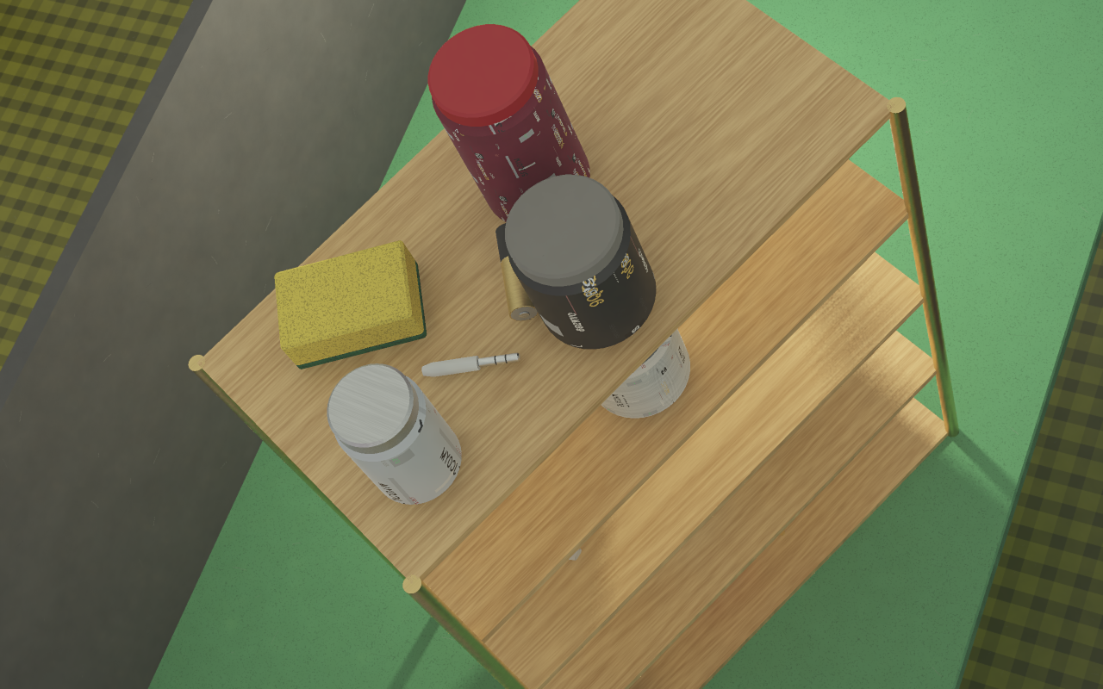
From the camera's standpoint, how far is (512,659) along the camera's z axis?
1537 mm

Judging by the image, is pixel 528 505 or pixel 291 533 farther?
pixel 291 533

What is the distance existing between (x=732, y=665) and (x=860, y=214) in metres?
0.53

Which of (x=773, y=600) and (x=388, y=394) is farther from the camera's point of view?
(x=773, y=600)

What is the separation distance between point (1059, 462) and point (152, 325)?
4.545 feet

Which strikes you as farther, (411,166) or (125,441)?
(125,441)

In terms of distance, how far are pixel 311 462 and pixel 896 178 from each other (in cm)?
88.4

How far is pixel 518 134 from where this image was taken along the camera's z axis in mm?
1248

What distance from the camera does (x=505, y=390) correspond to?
1308 mm

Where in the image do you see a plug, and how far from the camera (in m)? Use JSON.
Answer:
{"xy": [466, 364], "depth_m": 1.313}

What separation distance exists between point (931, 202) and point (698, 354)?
0.60 meters

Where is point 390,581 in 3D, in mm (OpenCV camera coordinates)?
(-164, 243, 1929)

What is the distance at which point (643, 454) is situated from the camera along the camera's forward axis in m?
1.42

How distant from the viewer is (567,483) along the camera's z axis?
1.43 metres

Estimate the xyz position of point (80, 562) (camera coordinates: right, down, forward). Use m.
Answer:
(-0.446, 0.207, 1.784)

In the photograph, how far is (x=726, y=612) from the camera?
1.82m

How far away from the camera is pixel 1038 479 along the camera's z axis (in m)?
2.63

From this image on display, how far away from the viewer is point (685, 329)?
1.46m

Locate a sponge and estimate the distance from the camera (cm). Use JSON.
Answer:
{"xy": [350, 305], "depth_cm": 132.6}
